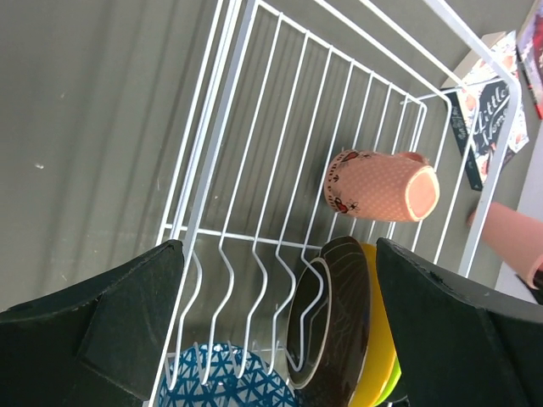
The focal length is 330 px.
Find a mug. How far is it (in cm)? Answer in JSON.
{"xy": [382, 186], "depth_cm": 27.8}
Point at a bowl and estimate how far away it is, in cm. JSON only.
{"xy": [221, 381], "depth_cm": 29.6}
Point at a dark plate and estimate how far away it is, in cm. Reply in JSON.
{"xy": [335, 321], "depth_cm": 24.0}
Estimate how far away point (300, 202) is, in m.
0.344
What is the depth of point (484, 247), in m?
0.610
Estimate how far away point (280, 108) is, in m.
0.310
